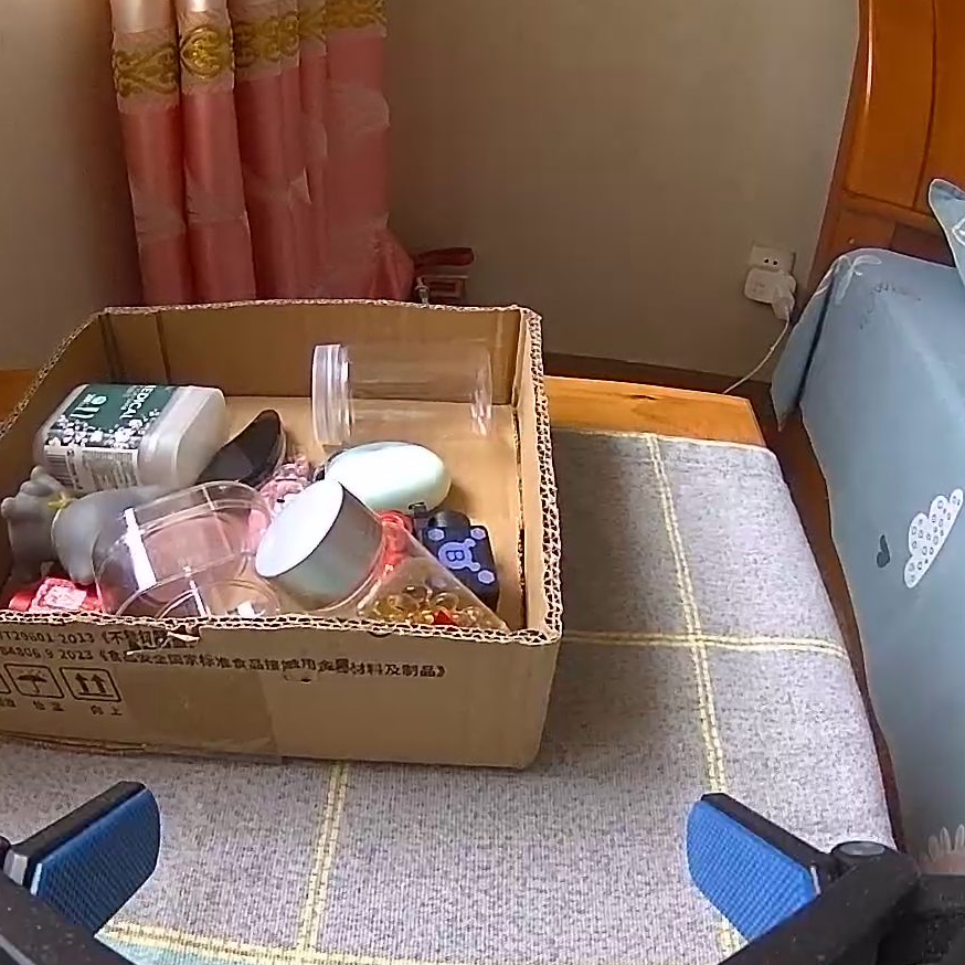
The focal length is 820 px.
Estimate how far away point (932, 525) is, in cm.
76.9
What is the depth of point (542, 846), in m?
0.288
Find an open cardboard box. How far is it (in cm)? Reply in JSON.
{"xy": [255, 693], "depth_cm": 27.6}
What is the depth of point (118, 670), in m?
0.271
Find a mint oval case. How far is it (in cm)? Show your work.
Pixel: (391, 475)
Edge pixels: (325, 476), (451, 476)
Span in pixels = 451 - 325 = 126 px
Actual span: about 5.8 cm
Depth = focal length * actual span / span in pixels = 820 * 5.8 / 126 = 37.7 cm
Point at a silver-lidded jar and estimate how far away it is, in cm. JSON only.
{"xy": [321, 547], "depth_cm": 24.5}
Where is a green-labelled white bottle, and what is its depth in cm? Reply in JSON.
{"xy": [128, 434], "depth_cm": 36.1}
